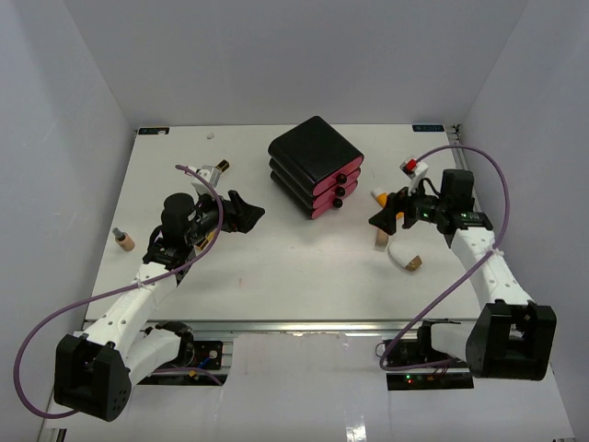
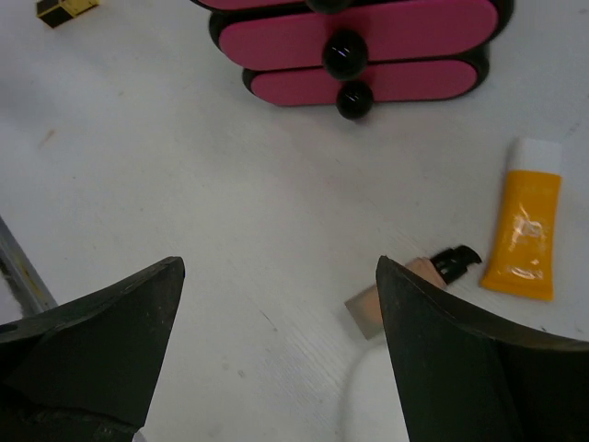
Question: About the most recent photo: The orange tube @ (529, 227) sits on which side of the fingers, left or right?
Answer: right

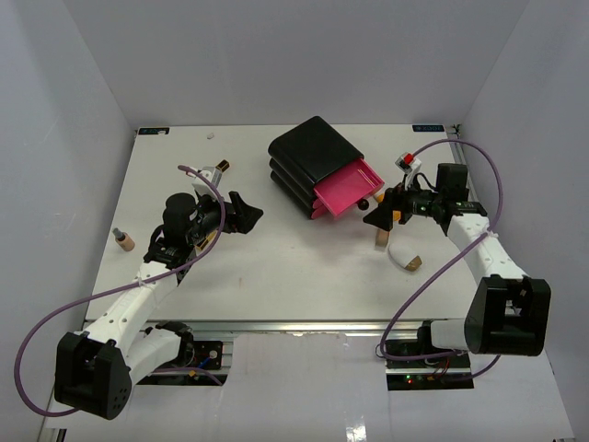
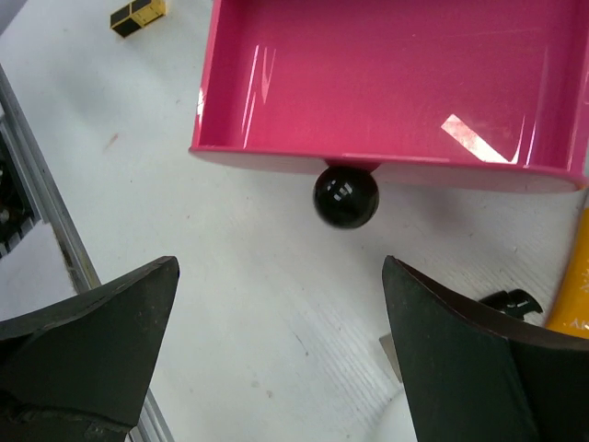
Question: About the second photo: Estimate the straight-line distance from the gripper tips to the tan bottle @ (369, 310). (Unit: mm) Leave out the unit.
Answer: 135

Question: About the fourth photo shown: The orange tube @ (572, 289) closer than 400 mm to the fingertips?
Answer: yep

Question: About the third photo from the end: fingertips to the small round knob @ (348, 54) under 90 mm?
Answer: nope

